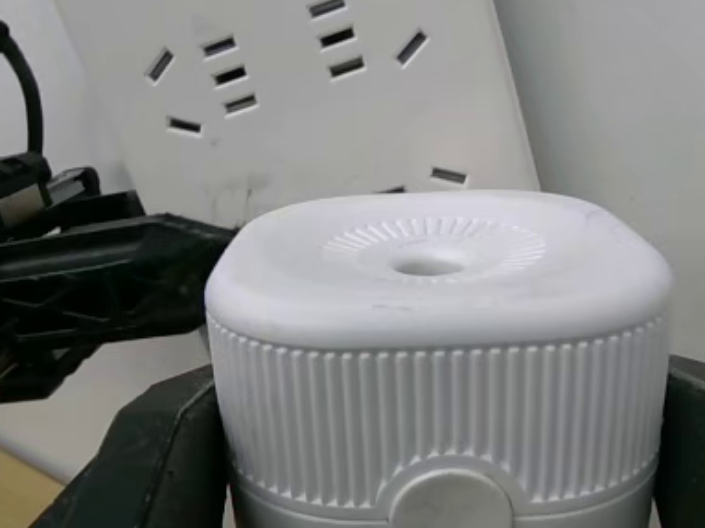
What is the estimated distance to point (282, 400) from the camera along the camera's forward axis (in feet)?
0.245

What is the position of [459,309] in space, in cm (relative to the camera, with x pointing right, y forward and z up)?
(1.0, 7.1, -0.5)

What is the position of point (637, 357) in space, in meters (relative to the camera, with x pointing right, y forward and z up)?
(0.030, 0.074, -0.010)

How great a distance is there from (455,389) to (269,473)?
0.91 inches

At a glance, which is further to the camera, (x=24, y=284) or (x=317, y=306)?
(x=24, y=284)

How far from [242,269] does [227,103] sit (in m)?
0.100

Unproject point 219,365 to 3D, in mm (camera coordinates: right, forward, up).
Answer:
(-15, 82, -12)

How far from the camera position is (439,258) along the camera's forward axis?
0.291 feet

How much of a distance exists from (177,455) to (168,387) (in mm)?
18

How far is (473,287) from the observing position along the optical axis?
0.248 feet

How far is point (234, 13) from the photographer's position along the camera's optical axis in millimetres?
169

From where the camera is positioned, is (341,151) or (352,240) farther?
(341,151)

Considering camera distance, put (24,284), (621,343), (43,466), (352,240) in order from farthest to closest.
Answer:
1. (43,466)
2. (24,284)
3. (352,240)
4. (621,343)

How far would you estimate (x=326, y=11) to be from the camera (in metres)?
0.166

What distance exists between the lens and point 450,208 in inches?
4.41

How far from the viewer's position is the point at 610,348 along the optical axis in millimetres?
72

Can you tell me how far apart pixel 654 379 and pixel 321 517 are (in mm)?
39

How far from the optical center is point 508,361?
7.1 centimetres

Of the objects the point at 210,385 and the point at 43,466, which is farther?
the point at 43,466

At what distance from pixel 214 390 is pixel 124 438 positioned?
0.048 ft

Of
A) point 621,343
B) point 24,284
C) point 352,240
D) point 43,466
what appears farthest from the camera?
point 43,466

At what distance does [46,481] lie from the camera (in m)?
0.474

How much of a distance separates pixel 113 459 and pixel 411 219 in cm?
5.5
